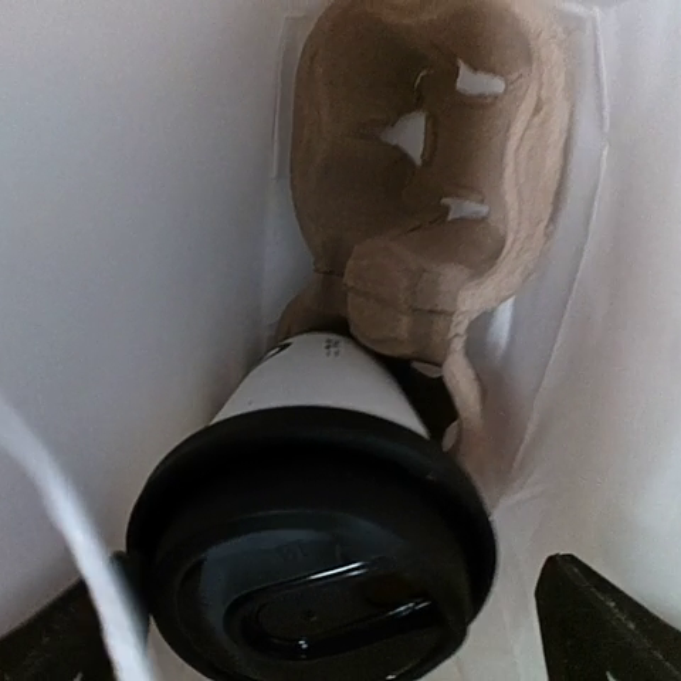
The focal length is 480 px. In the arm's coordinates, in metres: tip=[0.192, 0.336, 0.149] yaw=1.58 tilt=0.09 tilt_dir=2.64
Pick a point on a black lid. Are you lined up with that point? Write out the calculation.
Black lid: pixel (311, 542)
Going straight down, the gripper lands at: (344, 594)
Offset right in the picture ≈ -0.006 m
Offset up in the picture ≈ 0.018 m
Picture right, in the arm's axes = (cos(yaw), sin(yaw)) = (cos(1.58), sin(1.58)) = (-0.009, 1.000)
Picture up, in the arm's axes = (-sin(yaw), cos(yaw)) = (-1.000, -0.009)
Move = offset right · picture right + offset up · picture up = -0.006 · (-0.009, 1.000) + 0.018 · (-1.000, -0.009) = (-0.018, -0.006) m
New position = tip + move = (0.192, 0.336) + (-0.018, -0.006) = (0.174, 0.330) m
Length of the move = √((-0.018)² + (-0.006)²) = 0.019 m
Lined up (within 0.02 m)? 0.019 < 0.02, so yes
